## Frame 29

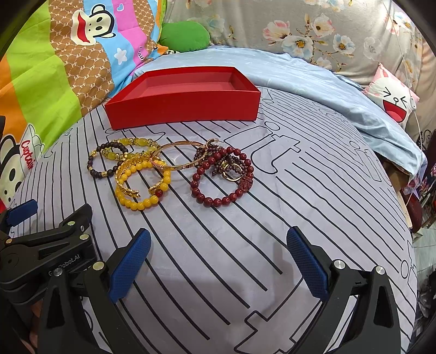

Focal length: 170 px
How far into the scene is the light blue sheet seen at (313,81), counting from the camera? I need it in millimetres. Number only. 459
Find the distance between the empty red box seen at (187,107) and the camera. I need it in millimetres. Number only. 224
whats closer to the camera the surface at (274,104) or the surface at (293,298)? surface at (293,298)
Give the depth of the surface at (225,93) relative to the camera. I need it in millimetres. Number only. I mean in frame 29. 213
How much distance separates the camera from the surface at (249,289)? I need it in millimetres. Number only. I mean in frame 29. 103
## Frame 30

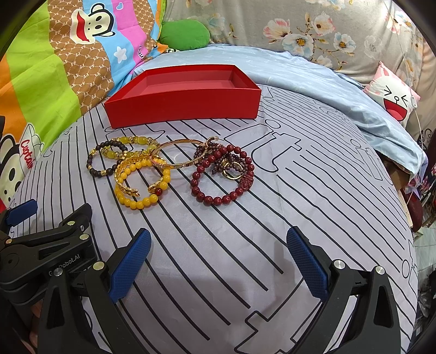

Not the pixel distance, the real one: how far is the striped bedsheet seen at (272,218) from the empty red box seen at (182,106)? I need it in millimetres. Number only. 190
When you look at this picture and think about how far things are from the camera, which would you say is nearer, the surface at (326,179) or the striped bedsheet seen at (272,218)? striped bedsheet seen at (272,218)
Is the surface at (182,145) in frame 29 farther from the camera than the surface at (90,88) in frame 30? No.
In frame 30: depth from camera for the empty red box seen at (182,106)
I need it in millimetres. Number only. 222
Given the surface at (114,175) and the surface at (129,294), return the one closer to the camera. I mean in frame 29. surface at (129,294)
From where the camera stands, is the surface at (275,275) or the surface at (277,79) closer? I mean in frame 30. surface at (275,275)
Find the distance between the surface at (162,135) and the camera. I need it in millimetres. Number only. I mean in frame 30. 213
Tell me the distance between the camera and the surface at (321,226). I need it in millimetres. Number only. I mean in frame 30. 134
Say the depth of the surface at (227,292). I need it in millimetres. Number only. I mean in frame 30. 101
